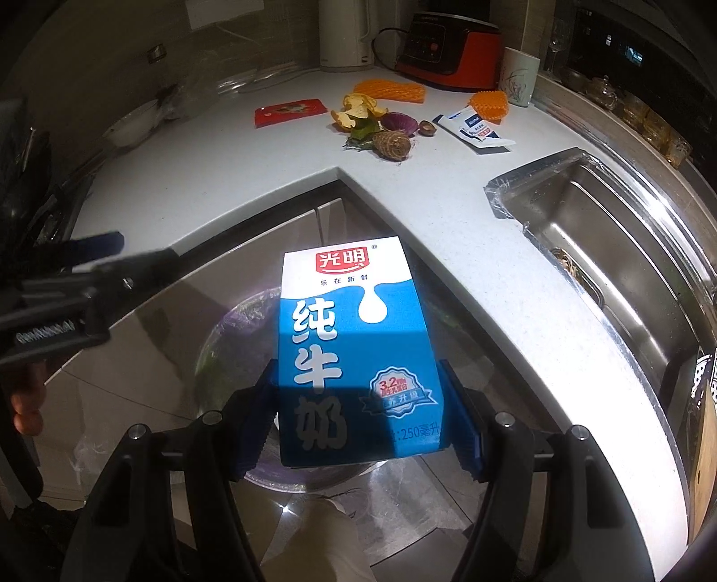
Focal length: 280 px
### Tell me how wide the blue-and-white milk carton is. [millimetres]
62

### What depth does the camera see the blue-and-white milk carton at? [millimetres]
100

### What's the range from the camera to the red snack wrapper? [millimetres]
371

